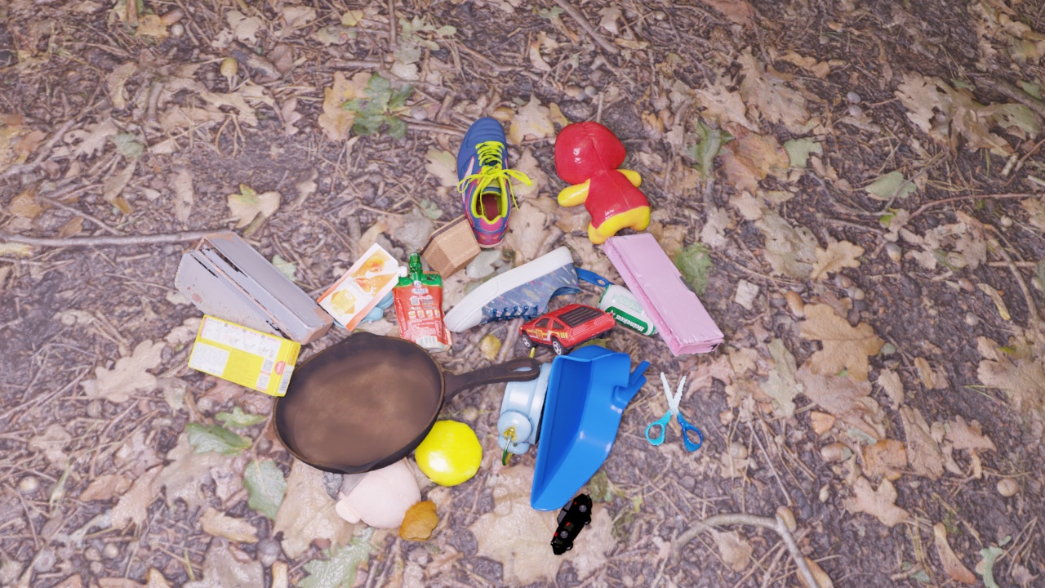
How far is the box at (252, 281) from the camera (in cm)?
107.7
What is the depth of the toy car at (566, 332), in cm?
107.8
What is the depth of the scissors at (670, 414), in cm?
114.7
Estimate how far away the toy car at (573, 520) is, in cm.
103.8
